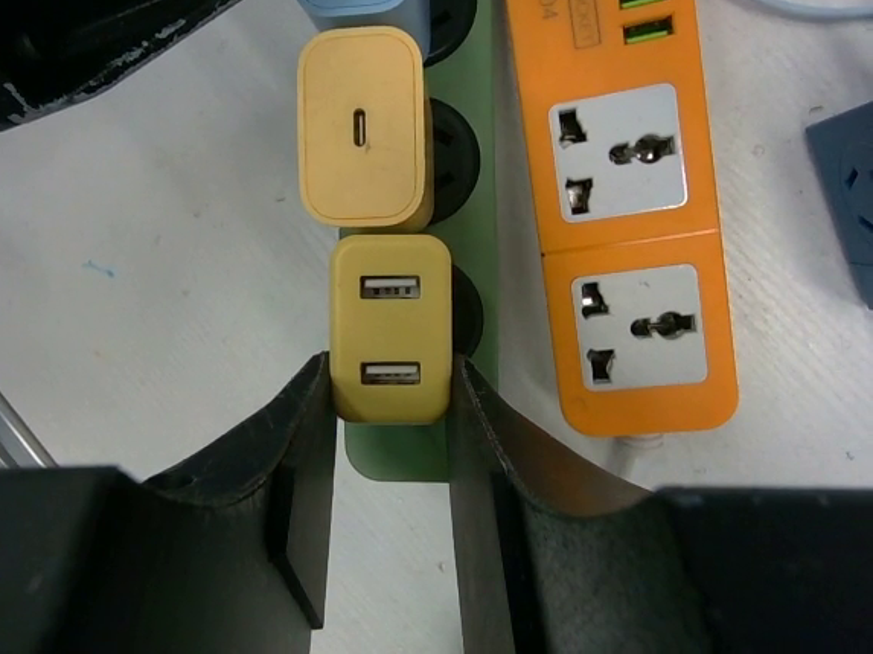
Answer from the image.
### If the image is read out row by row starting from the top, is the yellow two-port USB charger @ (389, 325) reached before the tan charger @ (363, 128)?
no

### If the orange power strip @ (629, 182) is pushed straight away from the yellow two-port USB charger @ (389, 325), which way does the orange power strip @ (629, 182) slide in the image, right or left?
right

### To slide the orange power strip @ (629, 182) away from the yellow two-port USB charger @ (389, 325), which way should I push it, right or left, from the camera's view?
right

